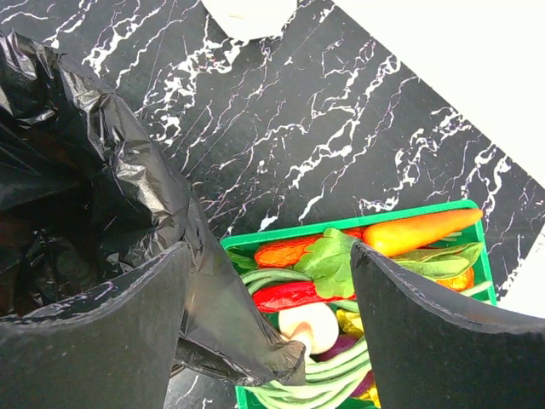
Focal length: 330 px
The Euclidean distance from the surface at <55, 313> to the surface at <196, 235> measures 12.0 cm.
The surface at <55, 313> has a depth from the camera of 7.4 cm.
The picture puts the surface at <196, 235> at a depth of 19.3 cm.
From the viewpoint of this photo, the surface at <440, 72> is 54.1 cm away.
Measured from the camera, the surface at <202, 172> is 46.3 cm away.
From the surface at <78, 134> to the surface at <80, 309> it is 15.1 cm.
